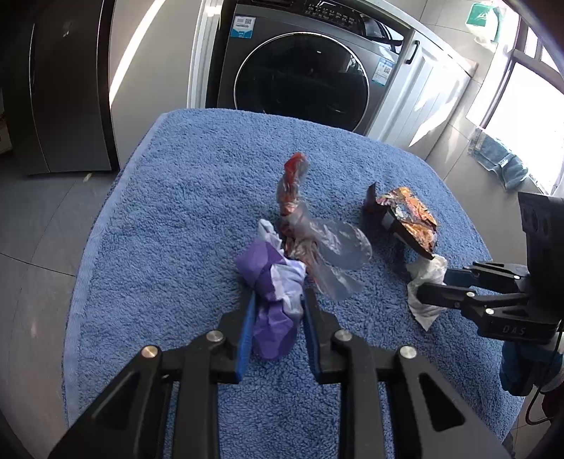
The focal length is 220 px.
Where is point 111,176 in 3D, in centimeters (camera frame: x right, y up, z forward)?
(-80.1, 25.8, 77.4)

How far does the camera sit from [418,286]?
16.0cm

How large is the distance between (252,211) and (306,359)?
0.406 ft

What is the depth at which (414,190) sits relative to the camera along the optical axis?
31.0 centimetres

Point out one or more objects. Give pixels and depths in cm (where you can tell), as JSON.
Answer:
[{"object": "blue towel", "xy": [176, 212], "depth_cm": 16.5}, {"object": "grey front-loading washing machine", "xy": [300, 70], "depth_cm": 57.6}, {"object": "dark fridge", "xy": [63, 88]}, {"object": "crumpled purple-and-white wrapper", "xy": [274, 293], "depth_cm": 10.6}, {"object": "window", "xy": [530, 98]}]

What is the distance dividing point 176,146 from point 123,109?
623mm

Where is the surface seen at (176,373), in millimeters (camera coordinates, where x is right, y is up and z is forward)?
(-37, -51, 58)

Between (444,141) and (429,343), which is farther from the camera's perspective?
(444,141)

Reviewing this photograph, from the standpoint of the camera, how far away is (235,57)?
1.750 feet

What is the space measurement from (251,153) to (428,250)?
21.4 cm

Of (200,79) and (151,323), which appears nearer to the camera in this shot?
(151,323)

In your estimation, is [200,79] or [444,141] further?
[444,141]

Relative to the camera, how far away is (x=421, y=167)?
401 mm

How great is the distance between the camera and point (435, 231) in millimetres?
183

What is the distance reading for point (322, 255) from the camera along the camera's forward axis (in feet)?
0.471

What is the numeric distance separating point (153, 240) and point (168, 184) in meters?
0.064

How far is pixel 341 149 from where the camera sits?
0.317 metres

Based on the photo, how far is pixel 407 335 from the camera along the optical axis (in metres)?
0.141
